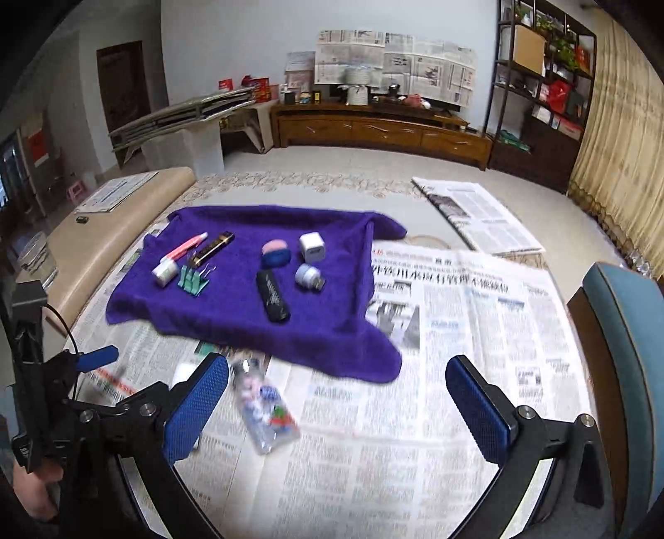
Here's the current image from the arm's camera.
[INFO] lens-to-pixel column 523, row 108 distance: 58.5 in.
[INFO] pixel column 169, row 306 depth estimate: 9.4 in.
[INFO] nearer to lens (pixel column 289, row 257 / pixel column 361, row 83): Pixel column 289, row 257.
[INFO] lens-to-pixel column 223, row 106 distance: 44.8 in.
